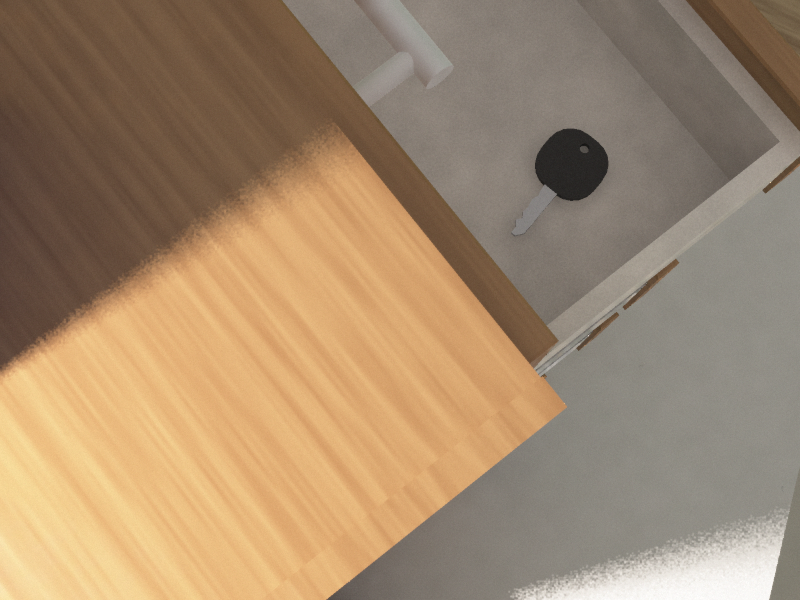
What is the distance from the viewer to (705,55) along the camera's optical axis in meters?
0.469

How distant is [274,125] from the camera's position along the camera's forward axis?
0.341m

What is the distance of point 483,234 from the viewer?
20.56 inches

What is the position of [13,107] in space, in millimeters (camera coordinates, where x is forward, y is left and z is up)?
(342, 102, 51)

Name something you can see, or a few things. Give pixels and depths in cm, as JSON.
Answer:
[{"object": "key", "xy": [564, 172], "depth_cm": 52.3}]

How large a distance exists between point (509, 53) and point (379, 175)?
20.2 cm

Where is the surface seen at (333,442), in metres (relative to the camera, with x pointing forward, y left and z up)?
(0.328, 0.017, -0.036)

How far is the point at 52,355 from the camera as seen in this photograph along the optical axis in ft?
1.087

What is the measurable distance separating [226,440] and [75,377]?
0.138 ft

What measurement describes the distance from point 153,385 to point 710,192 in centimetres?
27.9

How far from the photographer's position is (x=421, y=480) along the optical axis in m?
0.326

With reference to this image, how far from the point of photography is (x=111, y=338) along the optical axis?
13.07 inches

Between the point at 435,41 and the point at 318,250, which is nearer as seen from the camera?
the point at 318,250

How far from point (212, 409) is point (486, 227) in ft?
0.716

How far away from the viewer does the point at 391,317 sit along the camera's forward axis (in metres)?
0.333

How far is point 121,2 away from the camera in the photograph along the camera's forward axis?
34.7 cm

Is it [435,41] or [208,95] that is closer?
[208,95]

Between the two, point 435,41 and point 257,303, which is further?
point 435,41
